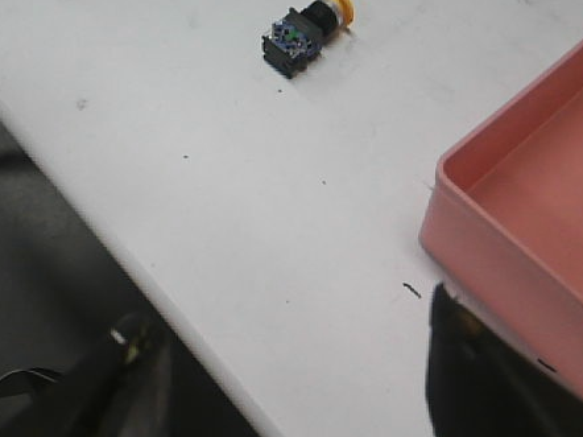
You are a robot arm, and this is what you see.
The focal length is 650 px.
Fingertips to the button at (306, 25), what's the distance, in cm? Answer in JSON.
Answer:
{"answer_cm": 43.3}
